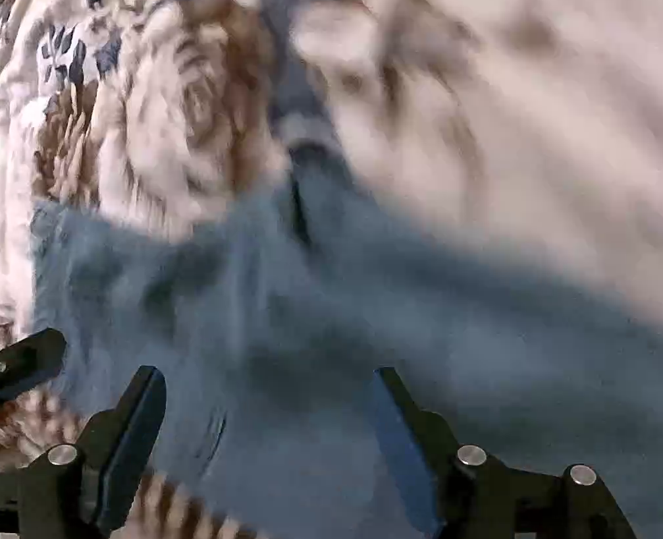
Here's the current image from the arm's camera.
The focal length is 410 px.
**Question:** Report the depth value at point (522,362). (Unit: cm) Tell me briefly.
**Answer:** Somewhere near 13.5 centimetres.

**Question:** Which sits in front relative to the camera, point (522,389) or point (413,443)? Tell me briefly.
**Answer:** Point (413,443).

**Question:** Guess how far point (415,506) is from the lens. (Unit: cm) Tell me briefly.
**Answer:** I'd say 7.9 centimetres.

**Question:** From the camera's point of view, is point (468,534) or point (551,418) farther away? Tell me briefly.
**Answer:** I'd go with point (551,418).

